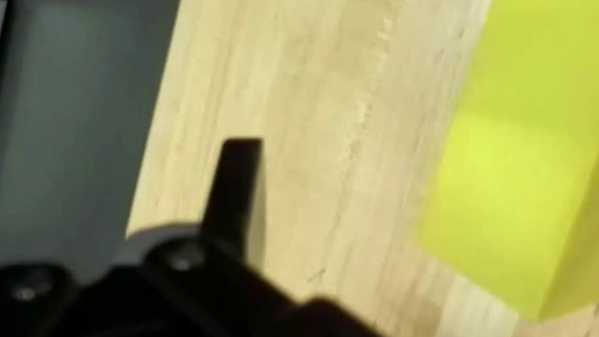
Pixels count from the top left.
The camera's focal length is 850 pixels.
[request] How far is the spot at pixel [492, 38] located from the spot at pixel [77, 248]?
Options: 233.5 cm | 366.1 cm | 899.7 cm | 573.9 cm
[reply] 233.5 cm
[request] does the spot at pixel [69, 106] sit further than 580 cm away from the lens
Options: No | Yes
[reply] No
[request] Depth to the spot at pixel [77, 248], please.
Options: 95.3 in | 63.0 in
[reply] 95.3 in
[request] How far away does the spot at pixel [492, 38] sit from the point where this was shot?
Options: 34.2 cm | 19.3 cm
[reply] 19.3 cm
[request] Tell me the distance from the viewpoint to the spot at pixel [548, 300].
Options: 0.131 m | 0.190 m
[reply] 0.190 m
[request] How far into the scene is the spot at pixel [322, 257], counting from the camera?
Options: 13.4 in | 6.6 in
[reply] 13.4 in
